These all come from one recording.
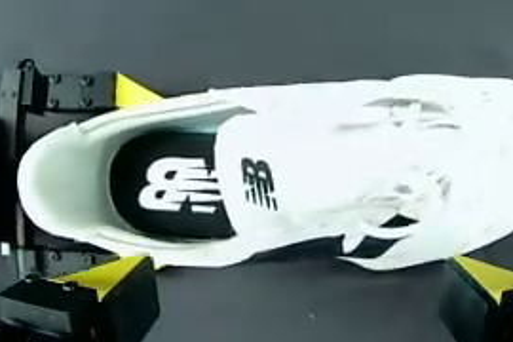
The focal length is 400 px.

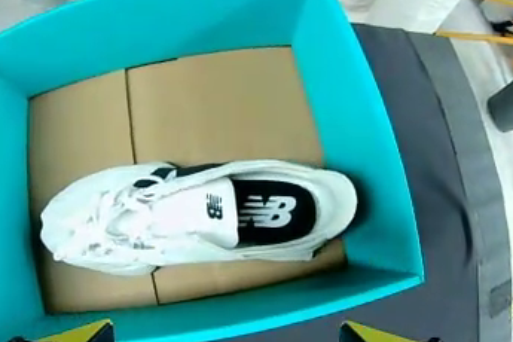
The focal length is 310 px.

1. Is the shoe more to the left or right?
Left
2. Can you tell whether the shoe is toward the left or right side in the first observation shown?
Right
